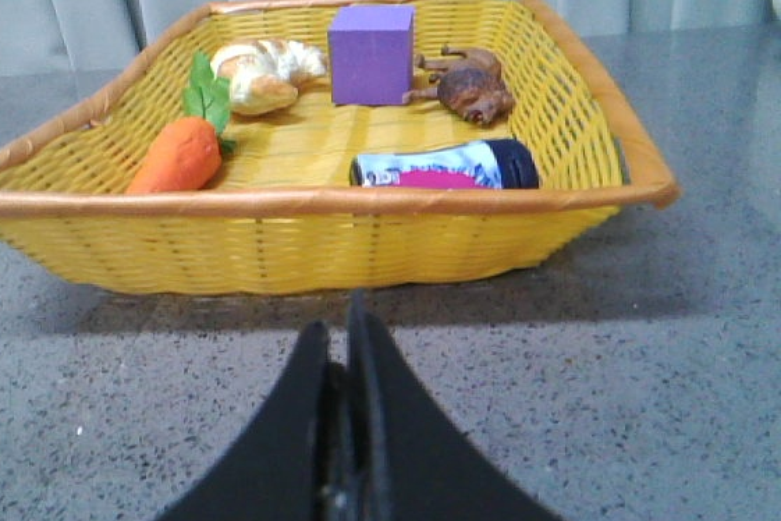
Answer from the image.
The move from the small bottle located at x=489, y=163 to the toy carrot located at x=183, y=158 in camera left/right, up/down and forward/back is 154 mm to the left, 6 mm up and 93 mm forward.
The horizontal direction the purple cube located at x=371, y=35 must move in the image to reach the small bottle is right.
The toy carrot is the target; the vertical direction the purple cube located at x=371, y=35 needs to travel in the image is down.
